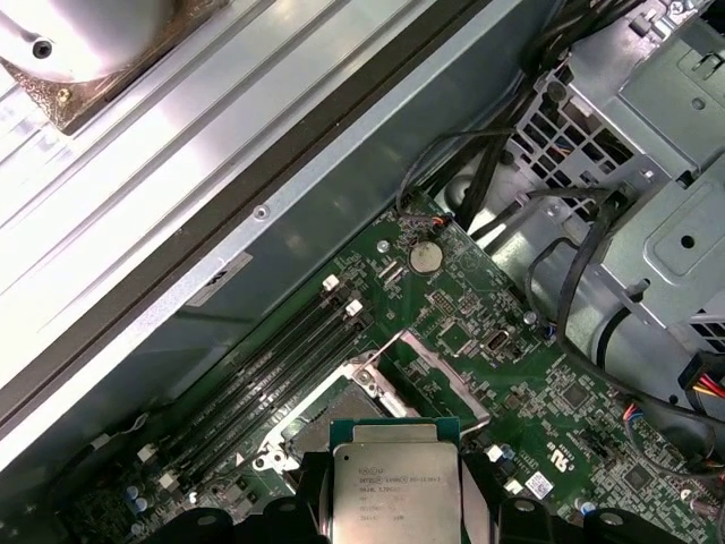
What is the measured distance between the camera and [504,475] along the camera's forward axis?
0.259 m

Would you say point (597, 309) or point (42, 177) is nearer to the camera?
point (597, 309)

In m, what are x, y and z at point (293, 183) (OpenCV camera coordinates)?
(-0.021, -0.029, 0.138)

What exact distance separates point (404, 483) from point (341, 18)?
312 millimetres

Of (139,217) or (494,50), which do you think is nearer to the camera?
(494,50)

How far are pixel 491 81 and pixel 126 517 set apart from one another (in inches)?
12.93

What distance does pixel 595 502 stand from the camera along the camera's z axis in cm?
26.2

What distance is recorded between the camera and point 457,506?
0.148 m

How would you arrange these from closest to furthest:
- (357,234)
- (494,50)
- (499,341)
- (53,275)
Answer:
(494,50) < (499,341) < (357,234) < (53,275)

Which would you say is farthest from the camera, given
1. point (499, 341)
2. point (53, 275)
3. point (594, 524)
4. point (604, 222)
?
point (53, 275)

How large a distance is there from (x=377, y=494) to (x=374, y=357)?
0.349ft

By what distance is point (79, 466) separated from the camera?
0.231 metres

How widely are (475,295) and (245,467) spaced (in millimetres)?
176

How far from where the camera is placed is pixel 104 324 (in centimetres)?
13.4

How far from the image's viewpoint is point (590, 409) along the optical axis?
0.882 ft

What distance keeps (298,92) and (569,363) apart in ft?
0.837

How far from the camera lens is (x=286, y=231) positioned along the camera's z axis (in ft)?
0.596

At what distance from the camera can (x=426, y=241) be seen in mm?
280

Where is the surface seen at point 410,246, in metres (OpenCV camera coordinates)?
(0.031, -0.020, 0.283)

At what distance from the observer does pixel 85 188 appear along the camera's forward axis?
0.318 m

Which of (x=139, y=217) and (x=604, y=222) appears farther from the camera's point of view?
(x=139, y=217)

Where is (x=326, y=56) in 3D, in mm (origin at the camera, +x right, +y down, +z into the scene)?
(-24, -159, 320)

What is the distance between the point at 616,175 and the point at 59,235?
0.356m
